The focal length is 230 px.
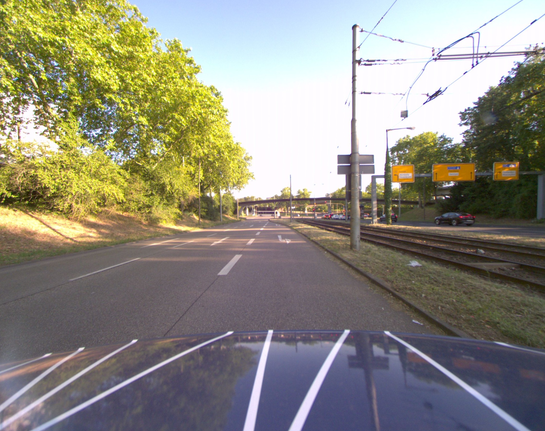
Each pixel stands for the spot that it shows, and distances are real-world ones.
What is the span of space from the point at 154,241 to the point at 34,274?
348 inches

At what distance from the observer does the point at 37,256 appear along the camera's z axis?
31.2 feet

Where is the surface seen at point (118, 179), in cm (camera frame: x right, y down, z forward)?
(-1134, -264, 1647)

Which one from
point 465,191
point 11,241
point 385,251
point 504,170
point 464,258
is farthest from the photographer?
point 465,191

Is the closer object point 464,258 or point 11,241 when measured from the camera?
point 464,258

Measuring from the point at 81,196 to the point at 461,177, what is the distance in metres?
35.9

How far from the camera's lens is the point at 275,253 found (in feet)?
31.7

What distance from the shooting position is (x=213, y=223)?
40719mm

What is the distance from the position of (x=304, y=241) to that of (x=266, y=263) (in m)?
5.77

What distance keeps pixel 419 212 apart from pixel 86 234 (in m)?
59.0

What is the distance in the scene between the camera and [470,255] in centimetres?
866

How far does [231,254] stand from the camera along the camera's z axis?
31.9 feet

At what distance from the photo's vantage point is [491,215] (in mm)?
33191

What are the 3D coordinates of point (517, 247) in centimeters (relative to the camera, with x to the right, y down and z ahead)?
(1055, 138, 986)

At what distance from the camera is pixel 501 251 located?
946cm

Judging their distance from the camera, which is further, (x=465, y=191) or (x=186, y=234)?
(x=465, y=191)

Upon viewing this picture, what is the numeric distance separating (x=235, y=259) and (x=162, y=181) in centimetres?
2221

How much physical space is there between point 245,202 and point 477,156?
6044 cm

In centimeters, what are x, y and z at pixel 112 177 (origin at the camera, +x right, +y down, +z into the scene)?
(-1168, -277, 1633)

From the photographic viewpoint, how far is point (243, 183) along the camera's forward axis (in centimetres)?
7067

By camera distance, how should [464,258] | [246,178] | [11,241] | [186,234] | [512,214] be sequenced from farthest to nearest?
1. [246,178]
2. [512,214]
3. [186,234]
4. [11,241]
5. [464,258]

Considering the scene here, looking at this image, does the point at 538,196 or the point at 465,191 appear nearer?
the point at 538,196

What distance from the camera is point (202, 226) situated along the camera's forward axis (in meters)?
31.6
